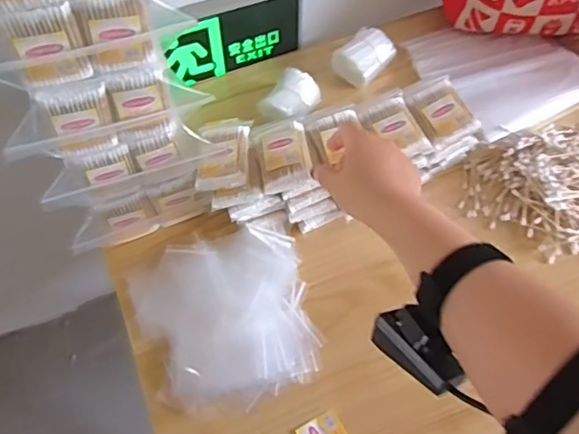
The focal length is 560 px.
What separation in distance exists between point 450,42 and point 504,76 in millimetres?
113

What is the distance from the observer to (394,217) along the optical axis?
421mm

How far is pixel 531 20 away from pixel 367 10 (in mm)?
219

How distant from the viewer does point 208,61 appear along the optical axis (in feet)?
2.476

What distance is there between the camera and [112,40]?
463 millimetres

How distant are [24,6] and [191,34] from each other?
325 millimetres

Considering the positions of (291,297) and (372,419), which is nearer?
(372,419)

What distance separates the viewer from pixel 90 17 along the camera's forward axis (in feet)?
1.451

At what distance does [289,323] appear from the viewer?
582mm

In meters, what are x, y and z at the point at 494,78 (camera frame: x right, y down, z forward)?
(0.263, -0.178, 0.716)

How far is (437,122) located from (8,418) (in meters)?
0.915

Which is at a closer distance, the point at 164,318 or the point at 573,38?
the point at 164,318

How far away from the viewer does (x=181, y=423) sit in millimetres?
548

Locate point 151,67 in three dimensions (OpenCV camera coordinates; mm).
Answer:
(-121, -131, 490)

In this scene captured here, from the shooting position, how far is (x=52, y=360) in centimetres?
106.5

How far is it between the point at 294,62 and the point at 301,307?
15.18 inches

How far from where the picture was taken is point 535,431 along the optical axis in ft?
0.982

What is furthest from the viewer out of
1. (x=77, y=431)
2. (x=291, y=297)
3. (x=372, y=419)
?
(x=77, y=431)

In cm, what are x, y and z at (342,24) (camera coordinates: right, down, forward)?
(7.3, -26.6, 77.4)

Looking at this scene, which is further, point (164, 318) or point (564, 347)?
point (164, 318)

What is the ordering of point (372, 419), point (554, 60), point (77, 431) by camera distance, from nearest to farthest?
point (372, 419) → point (554, 60) → point (77, 431)

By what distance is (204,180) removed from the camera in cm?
60.2

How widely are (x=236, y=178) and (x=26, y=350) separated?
2.368ft
